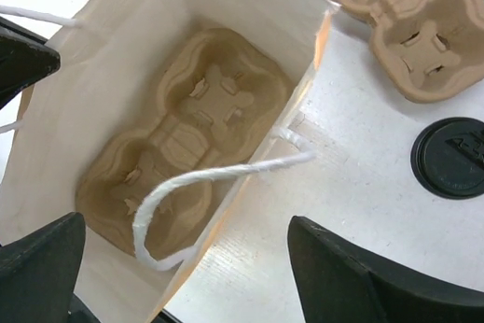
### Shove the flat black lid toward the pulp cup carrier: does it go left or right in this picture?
Left

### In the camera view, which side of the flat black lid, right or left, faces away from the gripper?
Right

